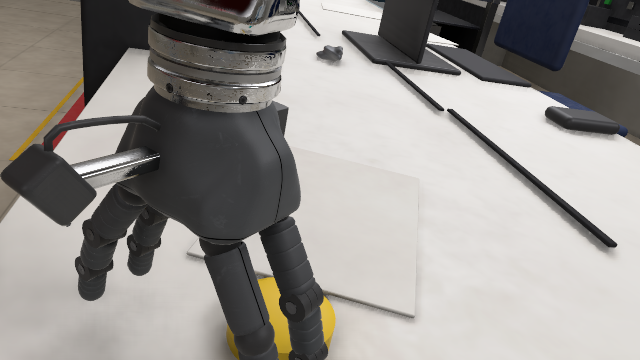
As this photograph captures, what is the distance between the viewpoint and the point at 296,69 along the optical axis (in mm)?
1054

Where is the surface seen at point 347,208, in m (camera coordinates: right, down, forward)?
(0.030, 0.031, 0.528)

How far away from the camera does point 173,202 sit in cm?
21.0

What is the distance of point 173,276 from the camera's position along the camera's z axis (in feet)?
1.26

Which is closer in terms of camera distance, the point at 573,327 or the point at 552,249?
the point at 573,327

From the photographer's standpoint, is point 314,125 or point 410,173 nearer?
point 410,173

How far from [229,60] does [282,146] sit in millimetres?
46

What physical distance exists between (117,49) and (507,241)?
2.692 feet

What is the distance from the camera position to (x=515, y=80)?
1.34 m

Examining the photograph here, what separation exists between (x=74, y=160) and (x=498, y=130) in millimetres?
731

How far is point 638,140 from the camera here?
13.744ft

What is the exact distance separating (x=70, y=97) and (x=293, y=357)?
289.0cm

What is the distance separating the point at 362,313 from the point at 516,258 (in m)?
0.21

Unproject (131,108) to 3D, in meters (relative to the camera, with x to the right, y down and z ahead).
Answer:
(-0.269, -0.102, 0.682)

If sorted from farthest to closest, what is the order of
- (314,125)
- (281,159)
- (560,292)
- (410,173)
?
1. (314,125)
2. (410,173)
3. (560,292)
4. (281,159)

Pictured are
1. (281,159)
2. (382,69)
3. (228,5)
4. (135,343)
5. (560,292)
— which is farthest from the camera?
(382,69)

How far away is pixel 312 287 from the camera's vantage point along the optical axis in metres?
0.26

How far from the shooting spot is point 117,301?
0.35 meters

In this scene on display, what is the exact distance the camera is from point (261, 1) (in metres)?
0.18

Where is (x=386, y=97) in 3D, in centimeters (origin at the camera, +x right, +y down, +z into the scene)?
(13.7, -16.9, 98.3)

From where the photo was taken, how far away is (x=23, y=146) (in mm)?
2110

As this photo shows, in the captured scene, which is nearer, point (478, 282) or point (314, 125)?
point (478, 282)

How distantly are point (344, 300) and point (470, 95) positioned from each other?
2.836 feet
